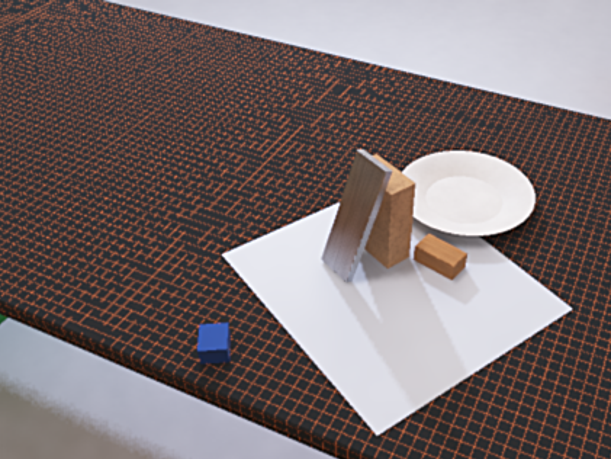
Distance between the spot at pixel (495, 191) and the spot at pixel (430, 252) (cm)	16.7 cm
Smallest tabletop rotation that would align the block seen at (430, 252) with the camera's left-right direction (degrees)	43 degrees
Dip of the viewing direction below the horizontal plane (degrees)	40 degrees
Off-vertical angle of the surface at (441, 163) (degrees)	68 degrees
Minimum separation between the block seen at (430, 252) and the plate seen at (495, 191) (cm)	1.6 cm
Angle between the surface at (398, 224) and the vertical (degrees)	0 degrees
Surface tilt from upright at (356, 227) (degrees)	22 degrees
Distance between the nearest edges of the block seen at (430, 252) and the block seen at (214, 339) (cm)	22.3 cm
